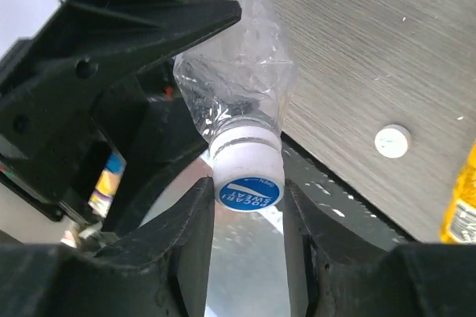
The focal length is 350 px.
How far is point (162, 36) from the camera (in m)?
0.160
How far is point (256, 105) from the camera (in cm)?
15.7
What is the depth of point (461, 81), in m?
0.276
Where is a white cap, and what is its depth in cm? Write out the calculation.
Pixel: (245, 149)
Opposite edges: (243, 126), (252, 210)
Apparent size = √((252 − 243)² + (210 − 126)²) = 84 px
True size ≈ 3.5 cm
Distance from the camera = focal length × true size ÷ apparent size = 350 × 3.5 ÷ 84 = 14.6 cm
